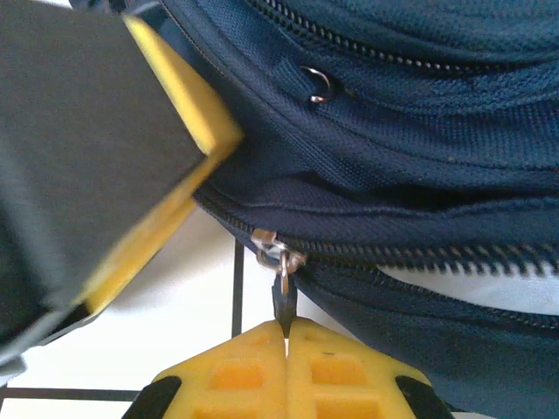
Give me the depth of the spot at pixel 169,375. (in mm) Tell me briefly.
The distance between the lens and the spot at pixel 169,375 is 64 millimetres.
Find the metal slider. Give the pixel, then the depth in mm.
272,249, 92 millimetres
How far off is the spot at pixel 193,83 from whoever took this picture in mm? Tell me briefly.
Relative to the camera, the spot at pixel 193,83 sits at a depth of 82 millimetres.
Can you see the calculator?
no
